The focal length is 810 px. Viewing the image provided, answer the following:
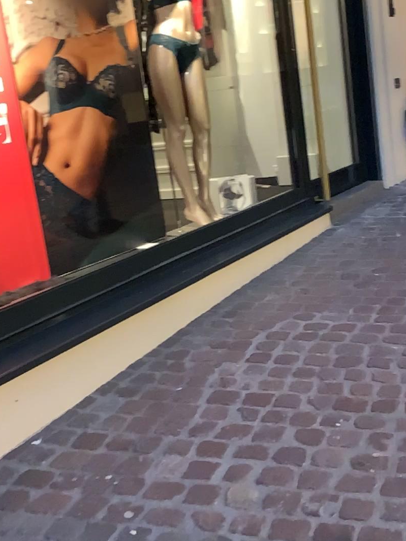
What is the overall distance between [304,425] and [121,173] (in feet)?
7.02

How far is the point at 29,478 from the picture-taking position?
243 cm

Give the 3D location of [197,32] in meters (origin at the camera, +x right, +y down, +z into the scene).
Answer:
(-0.03, -1.33, 4.47)

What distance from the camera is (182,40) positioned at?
174 inches

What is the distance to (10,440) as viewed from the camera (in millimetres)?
2643

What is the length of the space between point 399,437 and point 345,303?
1178 millimetres

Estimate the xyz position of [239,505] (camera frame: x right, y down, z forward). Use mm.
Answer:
(95, 616, 2171)

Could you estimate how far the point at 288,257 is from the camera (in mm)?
4241

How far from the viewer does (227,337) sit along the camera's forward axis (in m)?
3.33

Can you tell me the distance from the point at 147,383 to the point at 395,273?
1444mm

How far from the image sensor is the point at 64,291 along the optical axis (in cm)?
316

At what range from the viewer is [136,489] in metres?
2.30

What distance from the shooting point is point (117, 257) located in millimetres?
4030

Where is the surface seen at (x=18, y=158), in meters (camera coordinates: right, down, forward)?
(-0.84, -0.51, 3.67)

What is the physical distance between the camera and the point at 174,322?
343 cm
